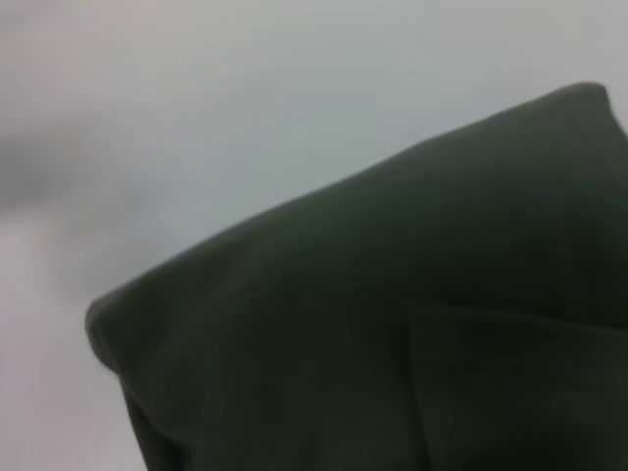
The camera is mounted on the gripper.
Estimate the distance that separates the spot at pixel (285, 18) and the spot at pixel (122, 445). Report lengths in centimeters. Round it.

21 centimeters.

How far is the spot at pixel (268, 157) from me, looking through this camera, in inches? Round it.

11 inches.

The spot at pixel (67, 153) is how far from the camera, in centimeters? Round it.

28 centimeters.

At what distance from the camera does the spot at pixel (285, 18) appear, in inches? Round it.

12 inches.

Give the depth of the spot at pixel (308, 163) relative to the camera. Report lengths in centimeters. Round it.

28 centimeters.

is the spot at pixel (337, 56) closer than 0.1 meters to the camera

No.

